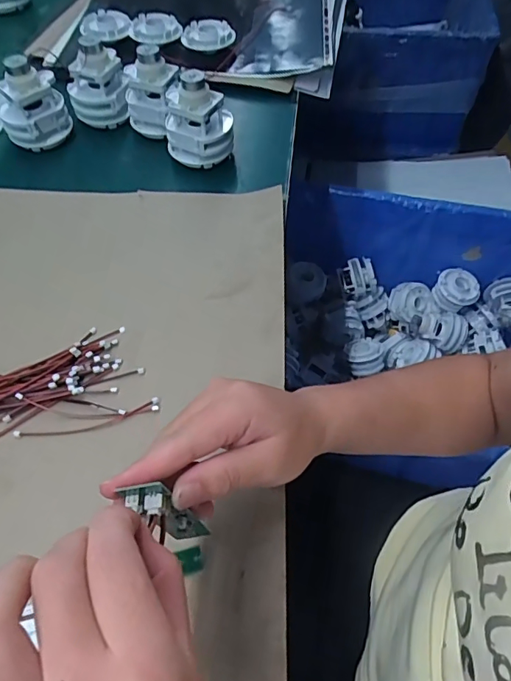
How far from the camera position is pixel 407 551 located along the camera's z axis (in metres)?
0.452

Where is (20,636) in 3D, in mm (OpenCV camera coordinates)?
(-72, 91, 149)

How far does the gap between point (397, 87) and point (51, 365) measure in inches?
39.14

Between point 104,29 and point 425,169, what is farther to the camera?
point 425,169

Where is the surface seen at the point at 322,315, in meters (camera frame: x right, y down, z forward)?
(0.115, -0.042, 0.823)

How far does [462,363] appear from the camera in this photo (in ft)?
1.270

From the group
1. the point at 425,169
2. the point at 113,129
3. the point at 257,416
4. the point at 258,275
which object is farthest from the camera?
the point at 425,169

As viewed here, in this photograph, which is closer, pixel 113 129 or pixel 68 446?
pixel 68 446

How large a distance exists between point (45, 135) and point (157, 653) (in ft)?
1.711

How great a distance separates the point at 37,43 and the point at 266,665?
2.670 ft

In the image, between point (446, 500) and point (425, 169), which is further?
point (425, 169)

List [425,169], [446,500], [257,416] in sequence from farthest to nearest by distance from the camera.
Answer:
1. [425,169]
2. [446,500]
3. [257,416]

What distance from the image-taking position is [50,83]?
505 millimetres

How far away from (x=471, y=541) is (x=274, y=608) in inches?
4.73

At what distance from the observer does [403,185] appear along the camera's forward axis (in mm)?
1240

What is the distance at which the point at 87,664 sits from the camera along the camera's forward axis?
14.9 cm

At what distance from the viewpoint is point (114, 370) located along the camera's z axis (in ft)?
1.253

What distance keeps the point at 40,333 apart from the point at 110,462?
0.576 ft

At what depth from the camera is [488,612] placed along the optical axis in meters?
0.233

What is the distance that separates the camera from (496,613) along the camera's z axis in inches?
8.98

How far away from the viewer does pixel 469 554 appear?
0.843ft

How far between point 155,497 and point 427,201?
2.164 feet

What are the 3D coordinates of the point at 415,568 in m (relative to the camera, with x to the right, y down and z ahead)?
(0.140, 0.199, 0.421)
